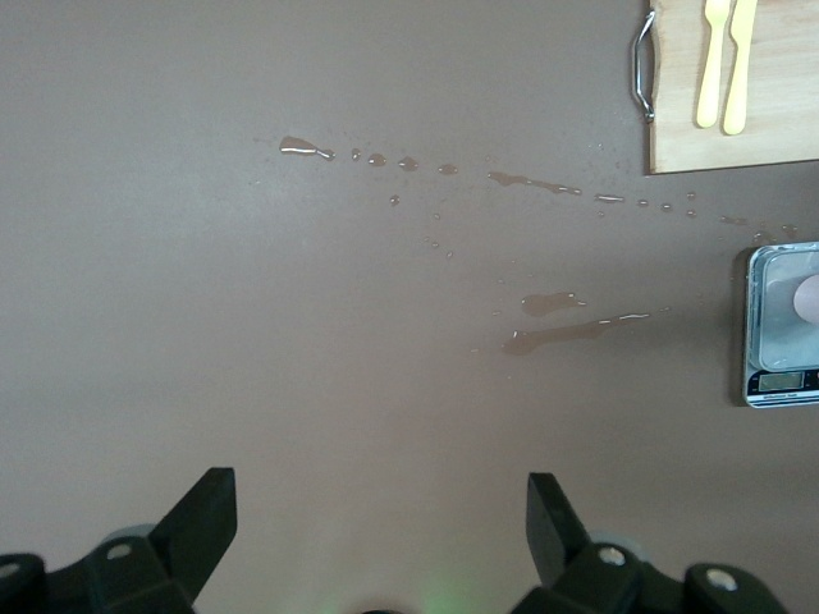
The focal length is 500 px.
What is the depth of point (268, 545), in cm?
67.7
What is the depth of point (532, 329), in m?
0.62
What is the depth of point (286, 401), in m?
0.64
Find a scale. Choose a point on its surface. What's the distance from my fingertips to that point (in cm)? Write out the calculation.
Where the fingertips would meet: at (382, 499), depth: about 16.4 cm
Scale: at (783, 271), depth: about 56.6 cm
Forward = object depth - fingertip depth = 56.6 - 16.4 = 40.2 cm
Right of the fingertips: about 43.6 cm
Down from the fingertips: about -10.9 cm
Distance = sqrt(forward^2 + right^2 + down^2) = sqrt(40.2^2 + 43.6^2 + (-10.9)^2) = 60.3 cm
